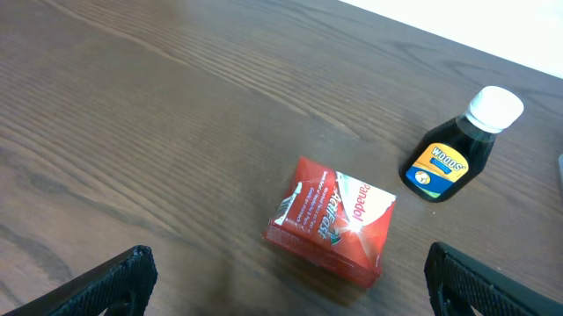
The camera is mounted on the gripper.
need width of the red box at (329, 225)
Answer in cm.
about 7.8 centimeters
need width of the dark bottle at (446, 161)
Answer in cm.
about 4.5 centimeters
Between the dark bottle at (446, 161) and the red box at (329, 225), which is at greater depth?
the dark bottle
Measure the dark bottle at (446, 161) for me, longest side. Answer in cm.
about 10.9 centimeters
